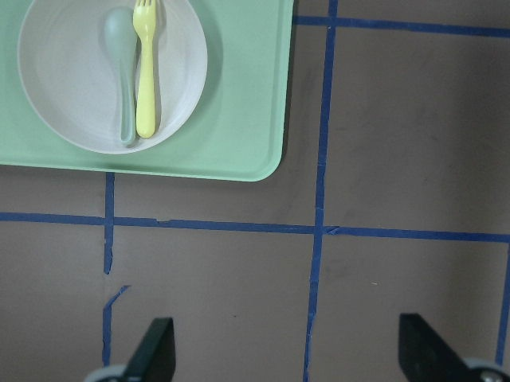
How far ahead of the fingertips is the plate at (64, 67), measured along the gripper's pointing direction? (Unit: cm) 26.5
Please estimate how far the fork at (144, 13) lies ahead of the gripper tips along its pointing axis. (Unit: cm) 25.0
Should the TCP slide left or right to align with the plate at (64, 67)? left
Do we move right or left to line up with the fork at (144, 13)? left
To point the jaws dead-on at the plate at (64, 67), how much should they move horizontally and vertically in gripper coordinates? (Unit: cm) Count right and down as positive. (-22.7, -17.0)
